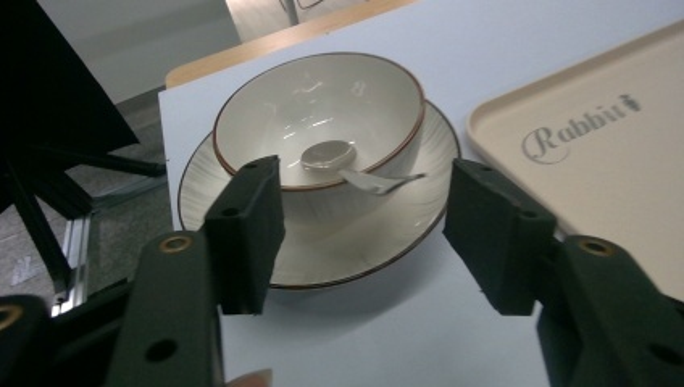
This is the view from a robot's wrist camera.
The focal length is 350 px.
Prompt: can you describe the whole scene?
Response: a brown-rimmed white bowl sits on a matching plate on a white surface, with a shiny spoon at the bowl. a beige tray with dark lettering is off to the right, and two dark gripper jaws reach in from the bottom. behind the table on the left there's a grey floor and some dark furniture or equipment.

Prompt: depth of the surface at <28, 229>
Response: roughly 1.01m

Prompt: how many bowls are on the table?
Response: there's one bowl.

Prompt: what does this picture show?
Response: a gripper's dark jaws are in front of a white bowl with a spoon, sitting on a plate on a white tabletop.

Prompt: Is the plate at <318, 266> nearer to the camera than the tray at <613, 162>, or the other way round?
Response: the plate

